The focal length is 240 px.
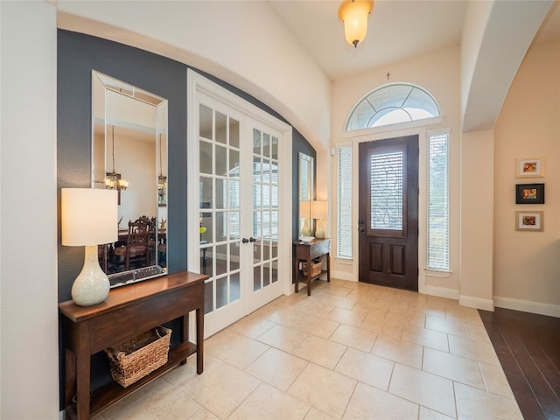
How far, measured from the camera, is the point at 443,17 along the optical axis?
299 centimetres

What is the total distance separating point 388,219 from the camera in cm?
399

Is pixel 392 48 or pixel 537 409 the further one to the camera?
pixel 392 48

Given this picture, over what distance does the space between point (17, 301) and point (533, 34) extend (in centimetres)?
356

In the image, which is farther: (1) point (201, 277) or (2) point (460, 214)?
(2) point (460, 214)

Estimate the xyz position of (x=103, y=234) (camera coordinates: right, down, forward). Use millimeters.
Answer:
(-1035, 146, 1400)

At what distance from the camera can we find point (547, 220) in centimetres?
306

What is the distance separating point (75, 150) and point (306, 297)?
124 inches

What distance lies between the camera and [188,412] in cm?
158

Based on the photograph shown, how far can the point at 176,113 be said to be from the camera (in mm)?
2146

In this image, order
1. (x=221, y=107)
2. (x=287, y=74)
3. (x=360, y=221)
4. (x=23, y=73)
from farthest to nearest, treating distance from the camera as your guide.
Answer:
1. (x=360, y=221)
2. (x=287, y=74)
3. (x=221, y=107)
4. (x=23, y=73)

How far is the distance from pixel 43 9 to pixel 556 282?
5534 mm

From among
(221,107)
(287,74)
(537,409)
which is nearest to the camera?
(537,409)

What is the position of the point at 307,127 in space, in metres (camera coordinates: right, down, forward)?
(0.44, -1.31, 3.77)

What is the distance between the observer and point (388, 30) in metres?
3.21

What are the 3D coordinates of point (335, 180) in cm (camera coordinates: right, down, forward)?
(104, -55, 448)

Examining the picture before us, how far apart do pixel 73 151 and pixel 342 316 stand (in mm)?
3050

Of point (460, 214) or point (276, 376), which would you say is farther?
point (460, 214)

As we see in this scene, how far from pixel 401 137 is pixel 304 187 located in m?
1.75

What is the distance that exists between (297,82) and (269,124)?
78 centimetres

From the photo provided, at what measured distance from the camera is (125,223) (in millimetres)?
1836

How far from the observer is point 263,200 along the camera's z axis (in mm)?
3266

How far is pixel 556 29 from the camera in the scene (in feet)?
9.41
